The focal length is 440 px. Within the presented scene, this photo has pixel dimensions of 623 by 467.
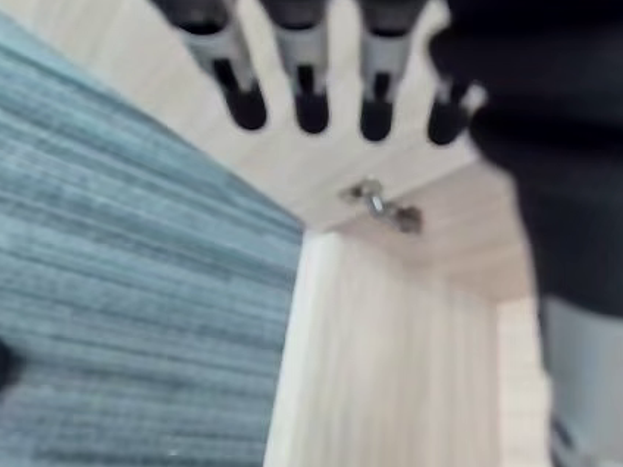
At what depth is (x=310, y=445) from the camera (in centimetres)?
46.0

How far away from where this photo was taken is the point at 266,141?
0.439 meters

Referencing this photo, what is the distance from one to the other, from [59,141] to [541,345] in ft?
1.684

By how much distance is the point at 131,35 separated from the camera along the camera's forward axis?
385 millimetres

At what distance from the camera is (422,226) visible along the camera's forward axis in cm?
49.7

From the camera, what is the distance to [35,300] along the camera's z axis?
0.427 meters

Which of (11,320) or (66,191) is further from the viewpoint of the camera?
(66,191)

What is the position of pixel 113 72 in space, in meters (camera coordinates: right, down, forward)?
(-0.178, -0.148, 0.433)

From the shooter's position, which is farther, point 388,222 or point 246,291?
point 246,291

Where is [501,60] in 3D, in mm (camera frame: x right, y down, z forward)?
(20, -18, 44)

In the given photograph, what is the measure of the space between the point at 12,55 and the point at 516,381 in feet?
2.362

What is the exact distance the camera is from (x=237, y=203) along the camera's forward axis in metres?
0.562

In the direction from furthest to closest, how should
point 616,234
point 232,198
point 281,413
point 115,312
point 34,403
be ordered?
point 232,198, point 281,413, point 115,312, point 34,403, point 616,234

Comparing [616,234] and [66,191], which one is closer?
[616,234]

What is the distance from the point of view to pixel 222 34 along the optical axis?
10.8cm

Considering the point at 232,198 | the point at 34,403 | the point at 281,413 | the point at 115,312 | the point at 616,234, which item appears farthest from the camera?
the point at 232,198

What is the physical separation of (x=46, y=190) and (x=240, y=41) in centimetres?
40.7

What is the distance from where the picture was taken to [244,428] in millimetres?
499

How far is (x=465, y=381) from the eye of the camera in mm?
603

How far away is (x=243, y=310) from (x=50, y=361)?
18.5 centimetres

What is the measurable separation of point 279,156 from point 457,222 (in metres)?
0.205

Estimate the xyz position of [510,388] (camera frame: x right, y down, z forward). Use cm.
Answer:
(29.2, 22.7, 62.4)
